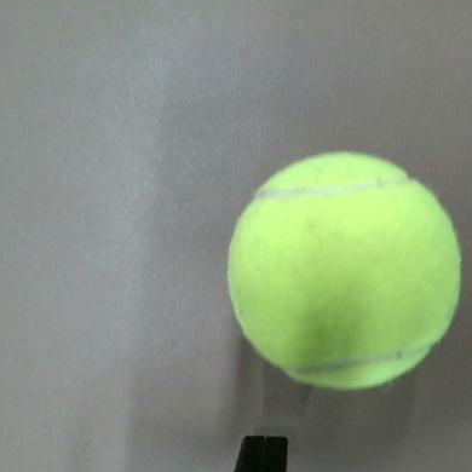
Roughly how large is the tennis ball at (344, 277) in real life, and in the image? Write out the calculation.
True size ≈ 5.9 cm
Opposite edges: (344, 153), (344, 389)
Apparent size = 389 − 153 = 236 px
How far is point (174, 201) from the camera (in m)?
0.15
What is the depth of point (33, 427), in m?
0.15
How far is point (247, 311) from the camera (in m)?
0.11
